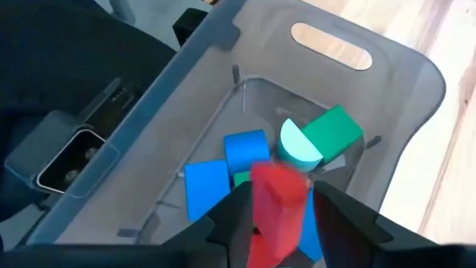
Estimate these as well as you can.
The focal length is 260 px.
(1) Someone behind the camera has a finger on the green block at (333, 131). Should I tell them to slide it right or left to reach the blue block at (245, 144)?
Solution: left
(2) Which way, left or right, should the view swing so the shot moves off the blue block at (245, 144) and onto the green block at (333, 131)?
Solution: right
